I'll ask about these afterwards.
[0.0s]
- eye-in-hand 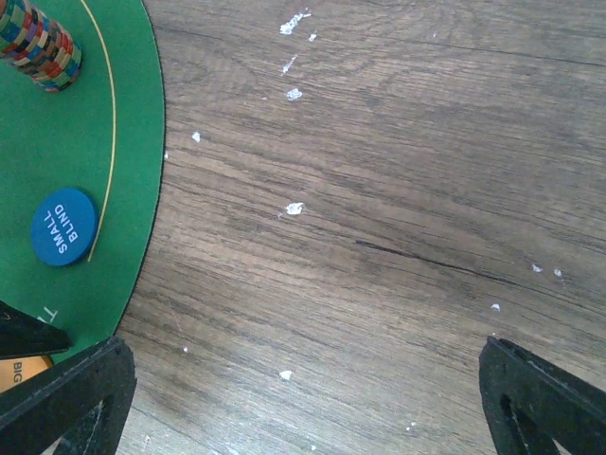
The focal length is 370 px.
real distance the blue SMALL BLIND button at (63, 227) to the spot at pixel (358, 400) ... 20.1 cm.
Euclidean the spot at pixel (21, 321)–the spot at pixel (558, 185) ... 27.8 cm.
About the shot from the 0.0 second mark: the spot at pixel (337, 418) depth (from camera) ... 17.6 cm.
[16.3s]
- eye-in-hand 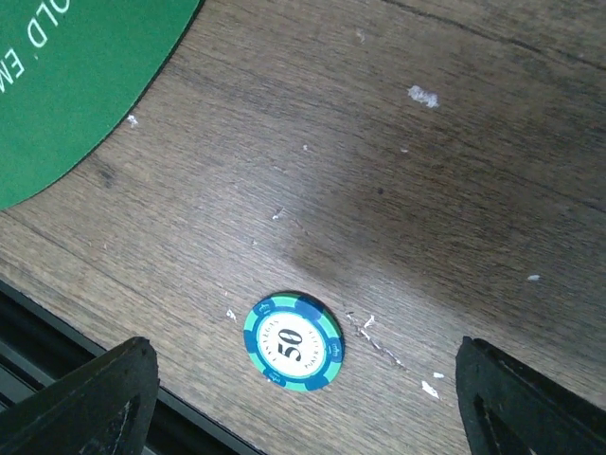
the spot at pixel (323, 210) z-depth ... 12.5 cm.
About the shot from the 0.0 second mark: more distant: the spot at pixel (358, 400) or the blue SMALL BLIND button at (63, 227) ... The blue SMALL BLIND button at (63, 227).
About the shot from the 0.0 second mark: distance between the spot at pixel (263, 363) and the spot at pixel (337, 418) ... 4.5 cm.
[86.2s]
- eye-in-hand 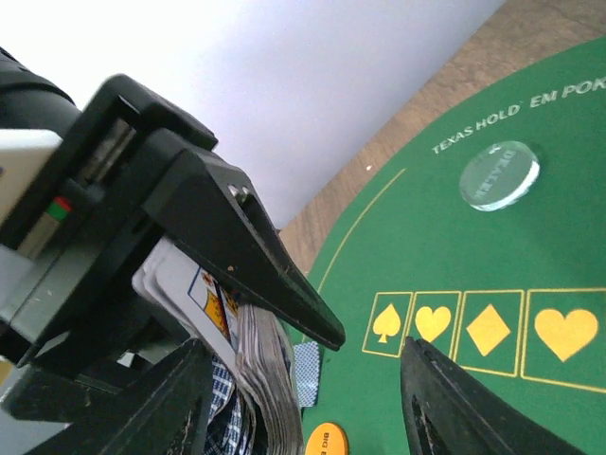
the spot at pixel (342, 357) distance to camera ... 34.4 cm.
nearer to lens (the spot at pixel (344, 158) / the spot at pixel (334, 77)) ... The spot at pixel (334, 77).
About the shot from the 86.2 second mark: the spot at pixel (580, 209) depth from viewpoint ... 23.5 cm.
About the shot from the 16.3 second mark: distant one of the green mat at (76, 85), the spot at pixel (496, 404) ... The green mat at (76, 85).
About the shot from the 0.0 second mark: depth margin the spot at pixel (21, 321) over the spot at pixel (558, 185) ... 2.8 cm.
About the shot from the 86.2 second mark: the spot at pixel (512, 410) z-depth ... 6.0 cm.
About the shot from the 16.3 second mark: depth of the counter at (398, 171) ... 11.3 cm.
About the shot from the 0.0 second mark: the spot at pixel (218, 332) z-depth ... 19.8 cm.
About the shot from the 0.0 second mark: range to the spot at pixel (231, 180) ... 21.1 cm.
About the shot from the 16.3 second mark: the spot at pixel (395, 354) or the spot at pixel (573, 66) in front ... The spot at pixel (573, 66).
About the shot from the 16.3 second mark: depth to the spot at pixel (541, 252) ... 10.5 cm.
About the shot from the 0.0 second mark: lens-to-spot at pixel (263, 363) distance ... 18.9 cm.
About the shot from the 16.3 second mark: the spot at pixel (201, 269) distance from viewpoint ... 14.9 cm.
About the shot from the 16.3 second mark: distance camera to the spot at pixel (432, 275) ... 11.7 cm.
